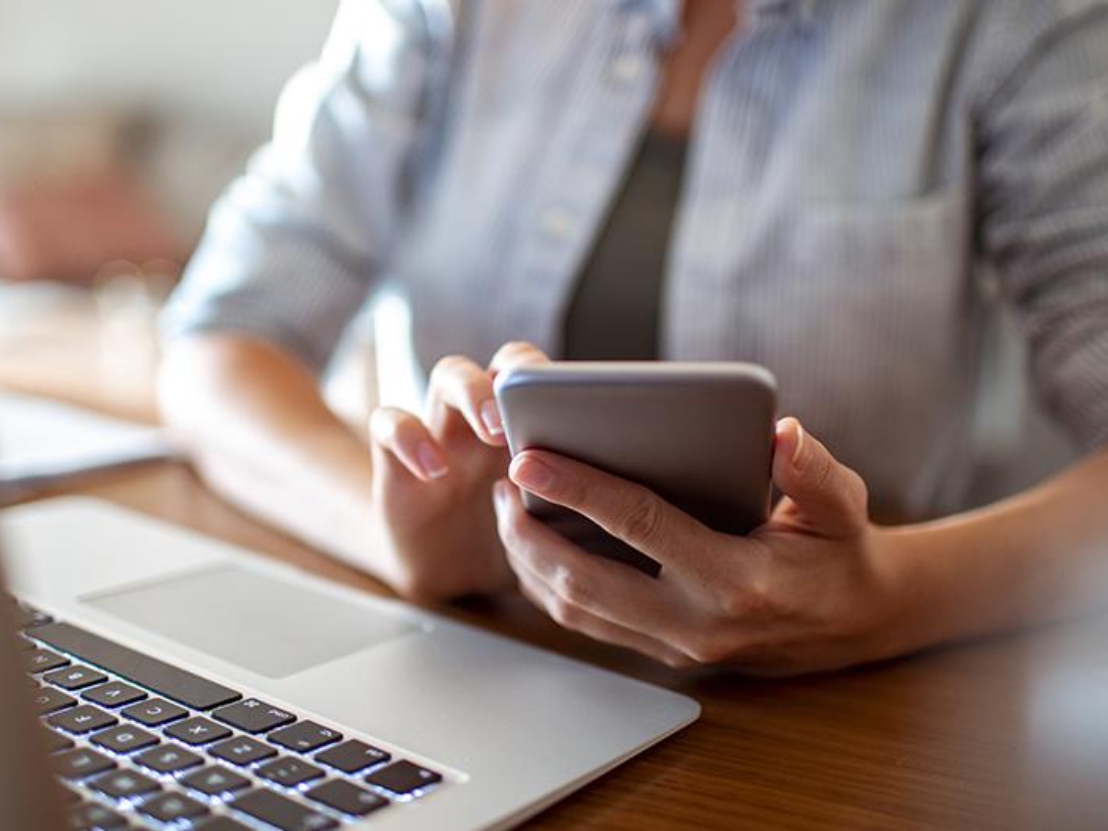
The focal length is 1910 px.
Any idea how far the laptop keyboard @ (194, 757) is from the white paper @ (46, 436)? No need to be exact.
0.40 metres
Any idea how wide the smartphone @ (649, 438) is? No need to be exact.
0.07 metres
Let me know the depth of the smartphone @ (649, 438). No need to be exact.
0.49 metres
I'd like to know which is nearer the camera: the white paper @ (46, 436) or the laptop keyboard @ (194, 757).
The laptop keyboard
